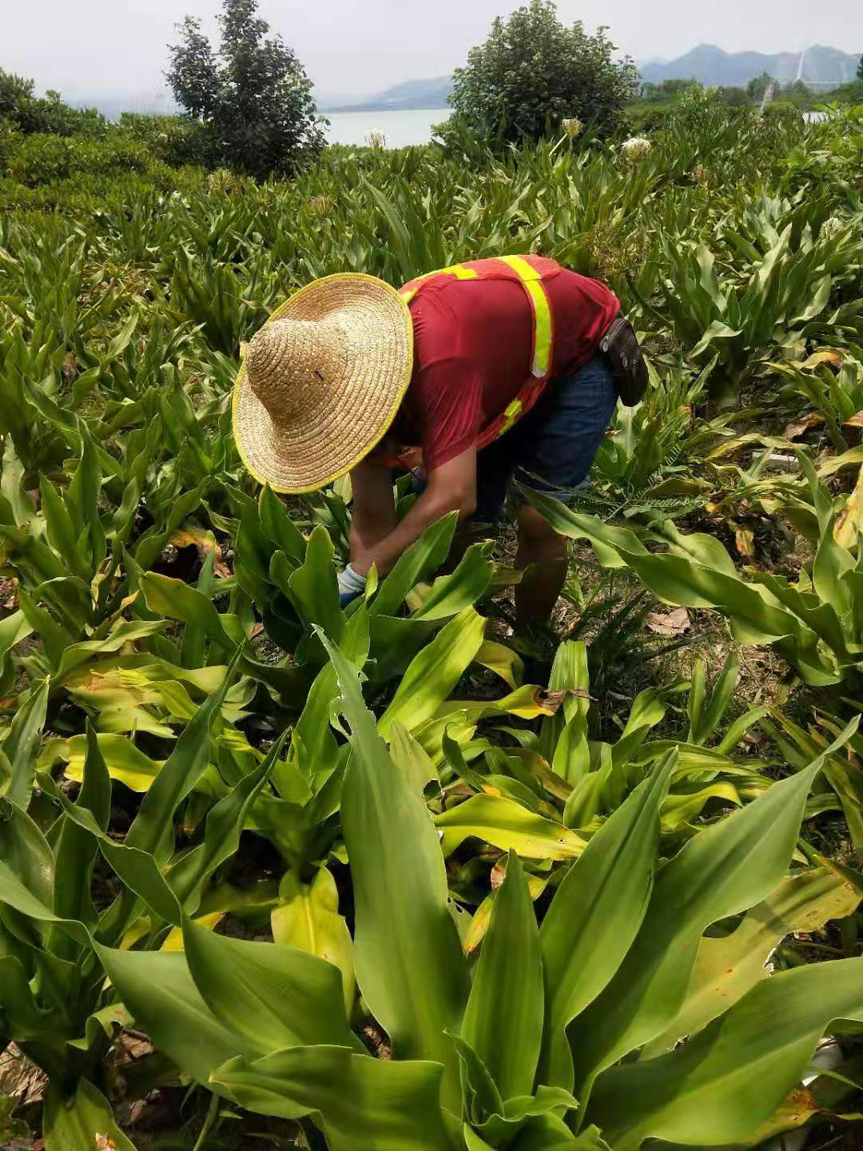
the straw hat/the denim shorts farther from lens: the denim shorts
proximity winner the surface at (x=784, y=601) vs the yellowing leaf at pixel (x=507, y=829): the yellowing leaf at pixel (x=507, y=829)
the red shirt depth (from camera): 1.83 metres
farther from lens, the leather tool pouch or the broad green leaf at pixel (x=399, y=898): the leather tool pouch
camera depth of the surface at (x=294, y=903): 1.57 metres
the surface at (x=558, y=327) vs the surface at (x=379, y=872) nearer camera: the surface at (x=379, y=872)
